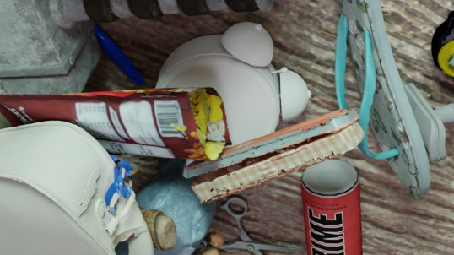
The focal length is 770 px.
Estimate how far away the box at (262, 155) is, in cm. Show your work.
Edge pixels: (190, 185), (358, 124)
True span ≈ 16.6 cm
Span in pixels = sqrt((358 - 190)^2 + (185 - 124)^2) = 179 px
Distance = focal length * true span / span in pixels = 770 * 16.6 / 179 = 71.4 cm
